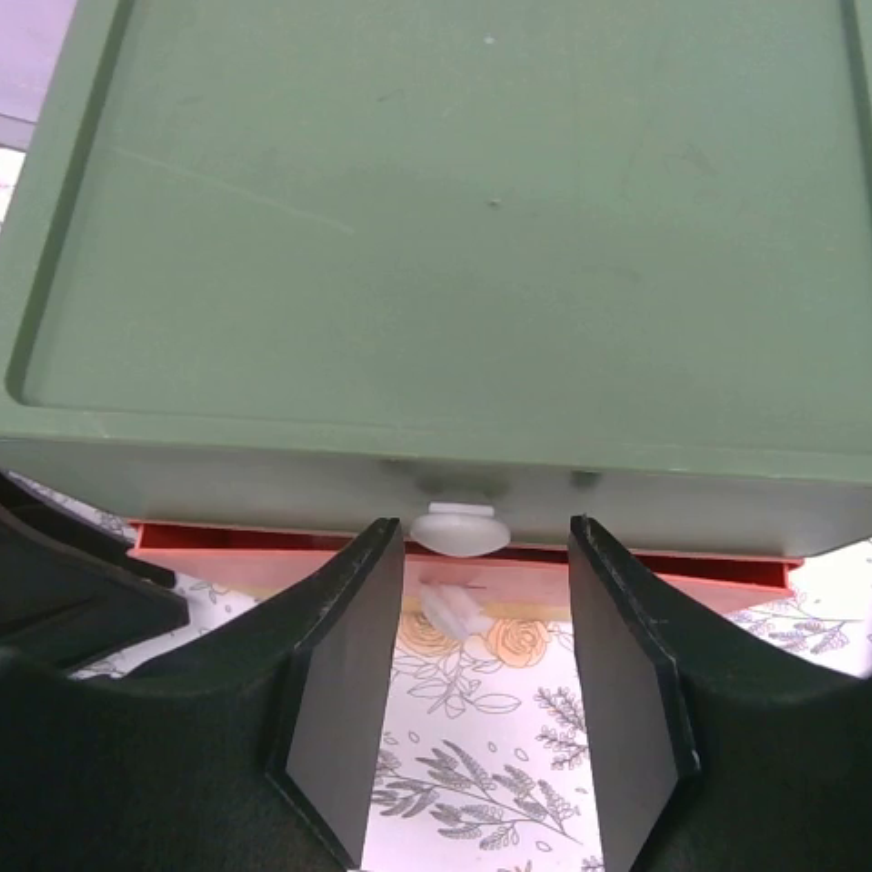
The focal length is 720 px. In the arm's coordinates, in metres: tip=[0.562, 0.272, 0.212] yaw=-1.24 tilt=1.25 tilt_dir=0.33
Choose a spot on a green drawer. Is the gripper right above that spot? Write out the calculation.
Green drawer: at (342, 264)
Going straight down, the gripper lands at: (484, 535)
Gap right in the picture ~ -0.027 m
Gap up in the picture ~ 0.046 m
Picture right, in the arm's axes = (cos(yaw), sin(yaw)) = (cos(-1.24), sin(-1.24)) = (0.325, -0.946)
Picture up, in the arm's axes = (-sin(yaw), cos(yaw)) = (0.946, 0.325)
Move = gap right * picture right + gap up * picture up = -0.027 * (0.325, -0.946) + 0.046 * (0.946, 0.325) = (0.035, 0.040) m
New position = tip + move = (0.562, 0.272) + (0.035, 0.040) = (0.597, 0.312) m
Length of the move = sqrt(0.035**2 + 0.040**2) = 0.053 m
Lined up (within 0.02 m)? 0.053 >= 0.02, so no
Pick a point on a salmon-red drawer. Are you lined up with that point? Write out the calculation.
Salmon-red drawer: at (493, 576)
Going straight down, the gripper lands at: (484, 535)
Gap right in the picture ~ 0.003 m
Gap up in the picture ~ 0.005 m (measured parallel to the ground, though from here the point appears below the landing spot)
Picture right, in the arm's axes = (cos(yaw), sin(yaw)) = (cos(-1.24), sin(-1.24)) = (0.325, -0.946)
Picture up, in the arm's axes = (-sin(yaw), cos(yaw)) = (0.946, 0.325)
Move = gap right * picture right + gap up * picture up = 0.003 * (0.325, -0.946) + 0.005 * (0.946, 0.325) = (0.006, -0.001) m
New position = tip + move = (0.562, 0.272) + (0.006, -0.001) = (0.568, 0.271) m
Length of the move = sqrt(0.006**2 + (-0.001)**2) = 0.006 m
Lined up (within 0.02 m)? 0.006 < 0.02, so yes
